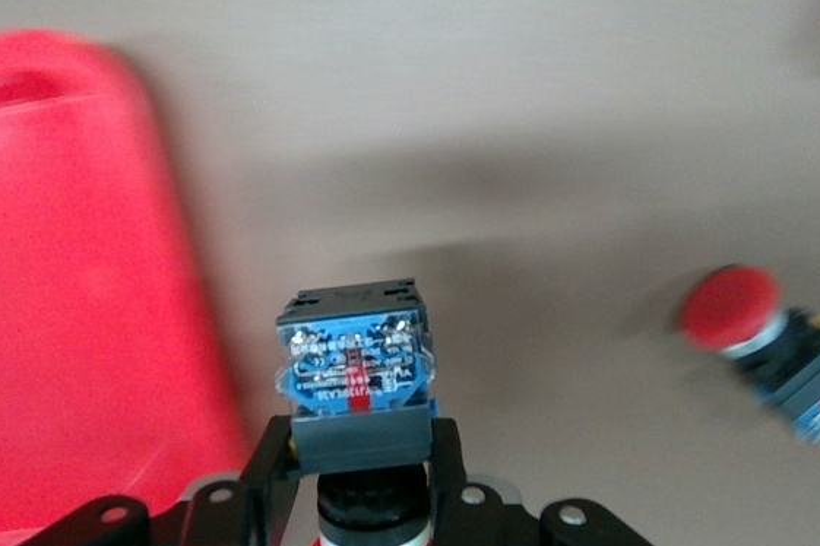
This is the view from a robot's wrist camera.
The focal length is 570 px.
1. Should a planner that only sees the right half of the picture be able to grasp the red tray at (x=78, y=389)?
(1) no
(2) yes
(1) no
2. Using clock directions with 12 straight ahead, is the red tray at (x=78, y=389) nearer 3 o'clock or 9 o'clock for someone in front of the camera facing it?
(1) 3 o'clock
(2) 9 o'clock
(1) 3 o'clock
